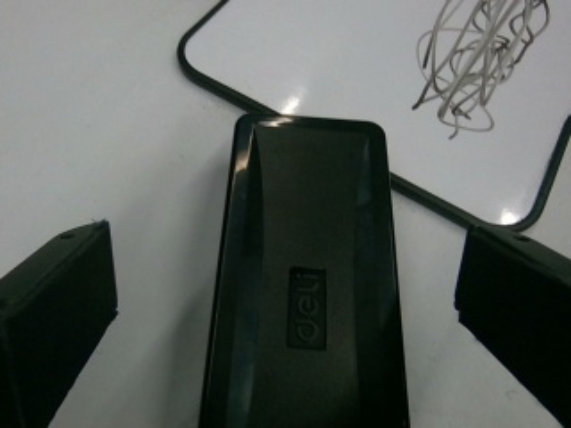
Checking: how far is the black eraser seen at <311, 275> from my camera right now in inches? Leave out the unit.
4.2
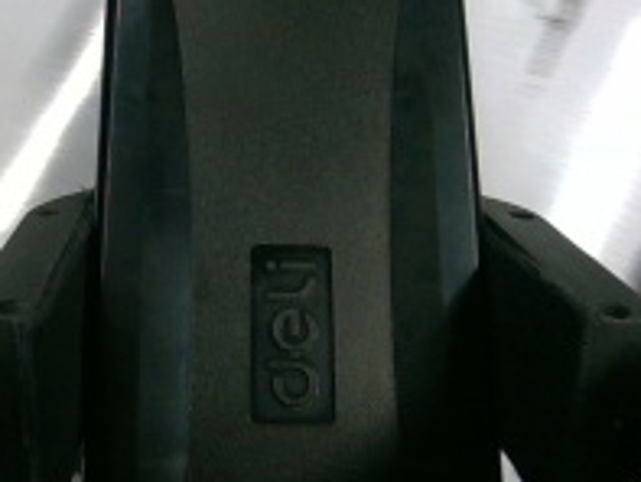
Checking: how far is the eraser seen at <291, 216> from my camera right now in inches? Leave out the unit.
3.2
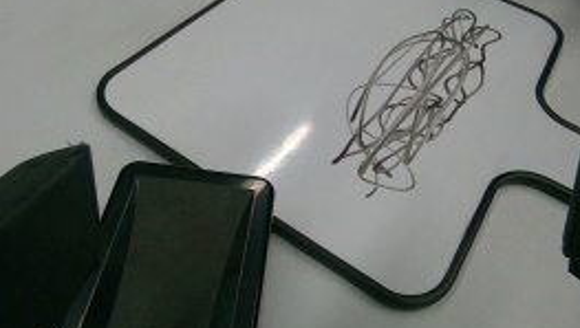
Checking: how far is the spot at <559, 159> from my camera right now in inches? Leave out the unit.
8.0
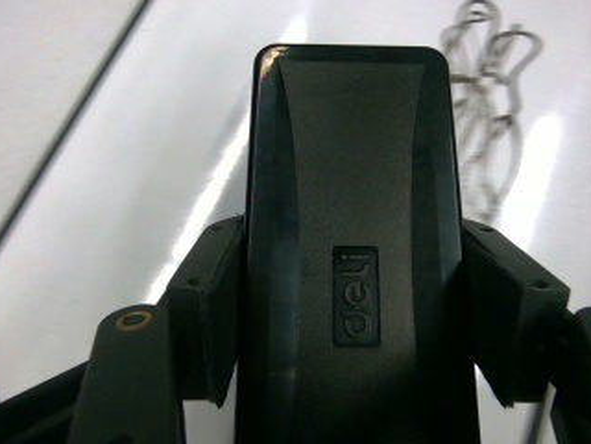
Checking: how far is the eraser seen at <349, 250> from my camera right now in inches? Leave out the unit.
3.1
